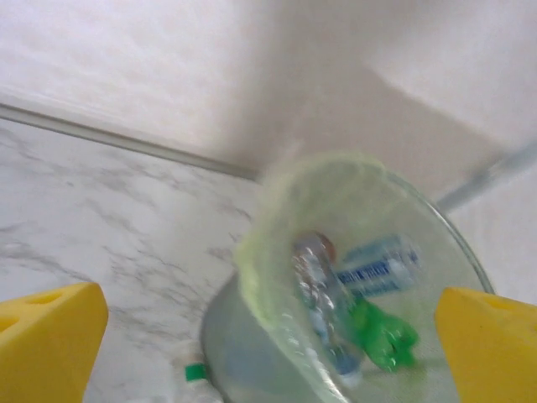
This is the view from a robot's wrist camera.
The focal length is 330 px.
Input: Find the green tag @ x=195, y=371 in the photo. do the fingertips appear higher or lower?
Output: higher
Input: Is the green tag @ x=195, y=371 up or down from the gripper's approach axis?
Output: down
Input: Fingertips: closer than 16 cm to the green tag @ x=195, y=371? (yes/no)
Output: no
